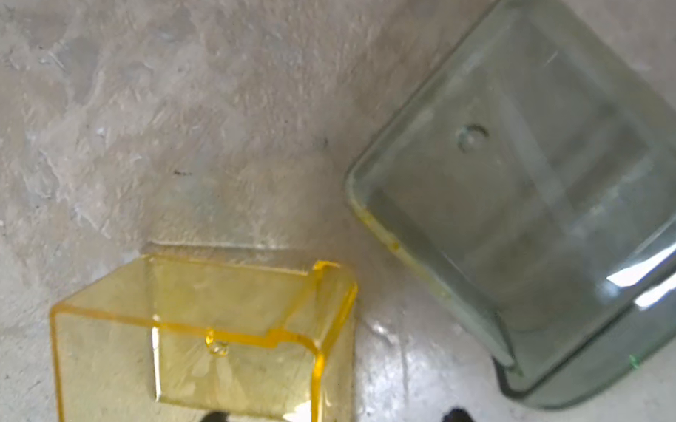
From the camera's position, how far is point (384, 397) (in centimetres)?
13.0

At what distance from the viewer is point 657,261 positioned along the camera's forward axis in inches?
3.19

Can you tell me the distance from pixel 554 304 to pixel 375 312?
47 mm

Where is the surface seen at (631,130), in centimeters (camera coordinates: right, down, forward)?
(4.6, -1.2, 7.8)

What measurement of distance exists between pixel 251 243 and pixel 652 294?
0.084 meters

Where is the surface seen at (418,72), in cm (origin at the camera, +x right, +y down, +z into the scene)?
(1.8, -2.9, 10.8)

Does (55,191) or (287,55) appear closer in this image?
(287,55)

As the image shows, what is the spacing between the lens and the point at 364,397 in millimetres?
130

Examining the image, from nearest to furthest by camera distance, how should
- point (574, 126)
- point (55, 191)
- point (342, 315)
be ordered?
1. point (574, 126)
2. point (342, 315)
3. point (55, 191)

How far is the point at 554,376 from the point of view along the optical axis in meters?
0.089

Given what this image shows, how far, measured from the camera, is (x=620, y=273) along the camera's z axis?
83 mm

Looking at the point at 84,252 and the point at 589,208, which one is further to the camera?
the point at 84,252

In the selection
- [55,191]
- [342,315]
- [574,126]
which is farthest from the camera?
[55,191]

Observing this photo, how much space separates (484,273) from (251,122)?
6.2cm

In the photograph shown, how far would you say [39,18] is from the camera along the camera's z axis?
121 millimetres

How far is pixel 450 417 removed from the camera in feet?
0.317

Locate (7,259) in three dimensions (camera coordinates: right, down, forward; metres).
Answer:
(-0.094, 0.012, 0.141)

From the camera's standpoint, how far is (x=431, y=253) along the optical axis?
9.0 cm

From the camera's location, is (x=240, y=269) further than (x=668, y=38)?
Yes

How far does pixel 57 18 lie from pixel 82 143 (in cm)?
3.0

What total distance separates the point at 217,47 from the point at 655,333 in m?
0.101

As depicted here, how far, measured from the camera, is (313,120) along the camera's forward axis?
11.5cm

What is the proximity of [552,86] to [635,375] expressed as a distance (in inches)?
2.82
